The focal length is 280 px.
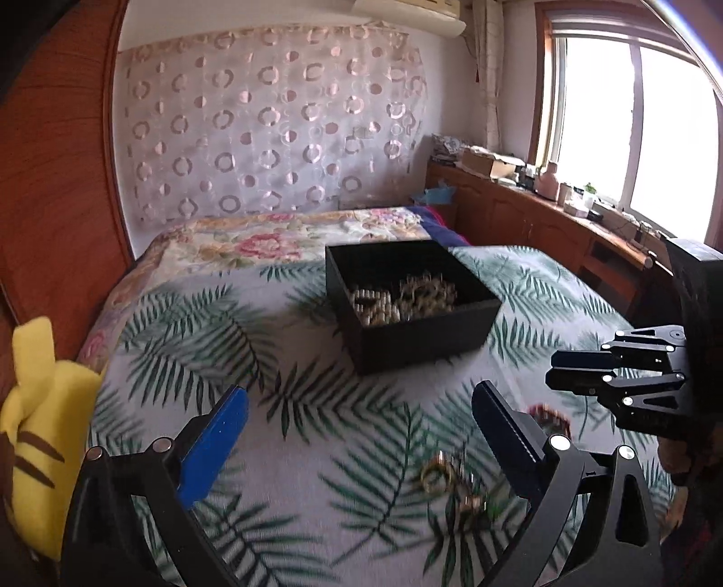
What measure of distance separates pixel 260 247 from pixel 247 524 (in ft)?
3.43

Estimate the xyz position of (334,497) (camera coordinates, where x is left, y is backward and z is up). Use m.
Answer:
(0.016, -0.138, -0.114)

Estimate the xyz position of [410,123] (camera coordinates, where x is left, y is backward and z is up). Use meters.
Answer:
(-0.382, -1.796, 1.436)

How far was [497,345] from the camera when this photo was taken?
9.90 inches

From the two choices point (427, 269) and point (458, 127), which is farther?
point (458, 127)

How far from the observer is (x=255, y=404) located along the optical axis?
7.40 inches

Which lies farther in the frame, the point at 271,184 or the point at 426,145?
the point at 426,145

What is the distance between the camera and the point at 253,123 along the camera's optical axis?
1.50 meters

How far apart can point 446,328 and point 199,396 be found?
203 millimetres

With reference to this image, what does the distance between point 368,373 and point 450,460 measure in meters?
0.09

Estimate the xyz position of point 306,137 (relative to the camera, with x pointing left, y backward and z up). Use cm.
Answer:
(38.7, -168.7, 120.7)

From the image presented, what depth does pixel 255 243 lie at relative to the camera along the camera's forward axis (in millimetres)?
1086

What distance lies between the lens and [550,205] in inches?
46.19

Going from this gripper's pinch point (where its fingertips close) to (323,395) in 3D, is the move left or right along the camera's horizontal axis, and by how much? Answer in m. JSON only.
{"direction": "left", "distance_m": 0.028}

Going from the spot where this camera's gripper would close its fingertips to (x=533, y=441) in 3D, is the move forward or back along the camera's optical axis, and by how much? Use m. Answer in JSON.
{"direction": "back", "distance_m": 0.067}

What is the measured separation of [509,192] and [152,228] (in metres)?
2.48

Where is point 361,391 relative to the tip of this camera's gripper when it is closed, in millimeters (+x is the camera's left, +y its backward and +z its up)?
(0, -75, -29)

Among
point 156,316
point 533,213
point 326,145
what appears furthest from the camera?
point 326,145

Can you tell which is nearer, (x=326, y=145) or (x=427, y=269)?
(x=427, y=269)

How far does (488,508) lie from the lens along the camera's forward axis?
12.9cm

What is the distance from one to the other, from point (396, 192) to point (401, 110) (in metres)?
0.69

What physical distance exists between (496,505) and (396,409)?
10.4 cm

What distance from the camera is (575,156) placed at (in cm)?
126.1

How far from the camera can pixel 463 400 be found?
20.1 centimetres

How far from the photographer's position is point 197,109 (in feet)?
4.18

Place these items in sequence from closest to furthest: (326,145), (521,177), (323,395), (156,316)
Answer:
(323,395)
(156,316)
(521,177)
(326,145)

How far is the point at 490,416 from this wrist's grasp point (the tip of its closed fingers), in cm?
6.4
